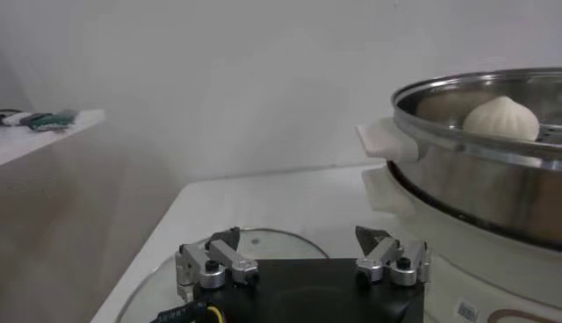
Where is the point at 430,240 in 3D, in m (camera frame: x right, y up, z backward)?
(0.139, -0.072, -0.272)

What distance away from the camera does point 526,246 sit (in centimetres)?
19.7

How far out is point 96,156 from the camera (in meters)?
0.681

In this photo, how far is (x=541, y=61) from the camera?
1.942 feet

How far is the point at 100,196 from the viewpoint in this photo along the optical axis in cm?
72.5

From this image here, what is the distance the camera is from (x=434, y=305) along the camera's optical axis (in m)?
0.295

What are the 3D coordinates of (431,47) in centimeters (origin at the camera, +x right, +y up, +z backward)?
(29.7, 23.3, -57.4)

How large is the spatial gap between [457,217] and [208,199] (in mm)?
488

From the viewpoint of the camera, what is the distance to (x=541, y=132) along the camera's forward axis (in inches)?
14.44

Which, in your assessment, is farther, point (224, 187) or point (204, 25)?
point (224, 187)

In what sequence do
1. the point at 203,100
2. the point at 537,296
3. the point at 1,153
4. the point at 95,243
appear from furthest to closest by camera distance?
the point at 95,243
the point at 203,100
the point at 1,153
the point at 537,296

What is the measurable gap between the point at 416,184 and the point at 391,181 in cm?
3.9

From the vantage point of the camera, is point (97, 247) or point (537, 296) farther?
point (97, 247)

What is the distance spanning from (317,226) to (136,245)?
564 millimetres

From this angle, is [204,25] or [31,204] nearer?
[204,25]

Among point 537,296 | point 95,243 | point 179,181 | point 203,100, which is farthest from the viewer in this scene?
point 95,243

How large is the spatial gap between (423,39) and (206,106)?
466 mm

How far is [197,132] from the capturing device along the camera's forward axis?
2.149 ft

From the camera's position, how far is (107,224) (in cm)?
76.1

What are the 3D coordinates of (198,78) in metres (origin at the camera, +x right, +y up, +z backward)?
(-0.181, 0.180, -0.606)

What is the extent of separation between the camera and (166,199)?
28.66 inches

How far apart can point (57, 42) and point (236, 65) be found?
1.200ft

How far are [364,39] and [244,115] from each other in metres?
0.292
